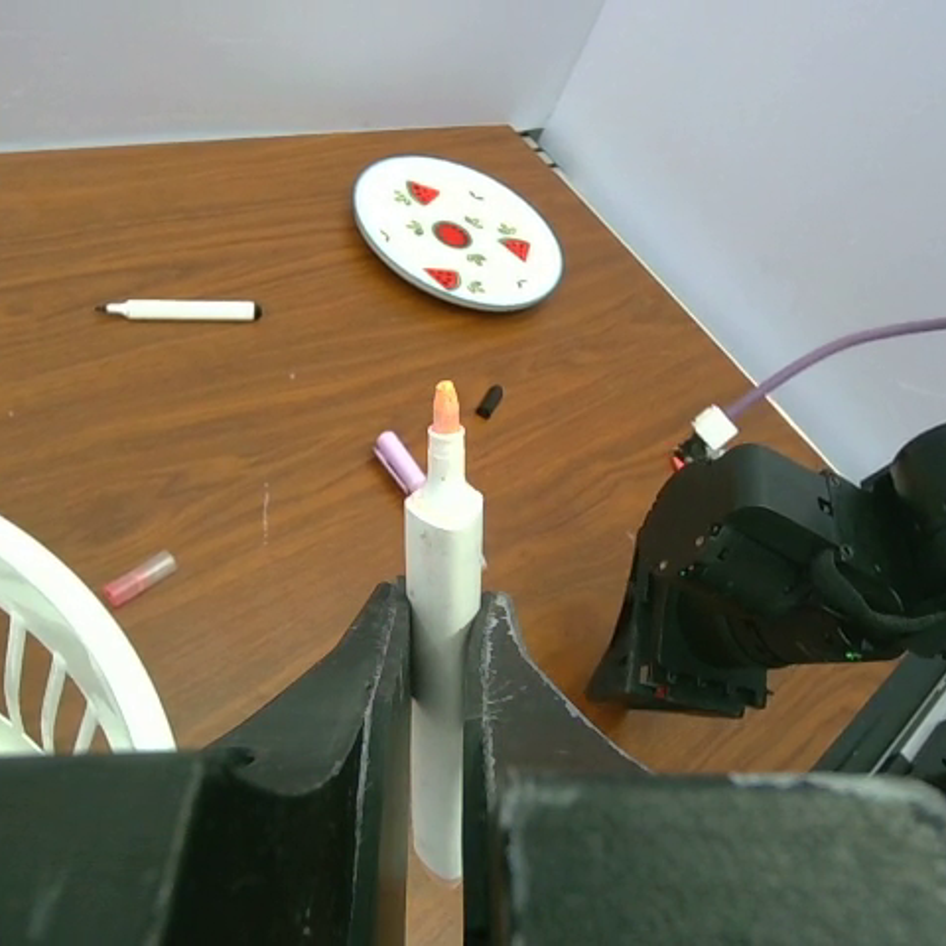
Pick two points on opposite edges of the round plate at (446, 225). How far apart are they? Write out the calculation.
Actual size ~ 20.6 cm
Edge pixels: (356, 183), (557, 283)
Size in pixels = sqrt((557 - 356)**2 + (283 - 183)**2) = 225 px
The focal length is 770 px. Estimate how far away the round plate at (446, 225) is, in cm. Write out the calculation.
Distance = focal length * actual size / size in pixels = 770 * 20.6 / 225 = 70.5 cm
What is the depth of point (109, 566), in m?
0.428
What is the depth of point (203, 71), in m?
0.629
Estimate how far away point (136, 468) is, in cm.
46.8
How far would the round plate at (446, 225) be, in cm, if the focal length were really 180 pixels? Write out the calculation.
Distance = focal length * actual size / size in pixels = 180 * 20.6 / 225 = 16.5 cm
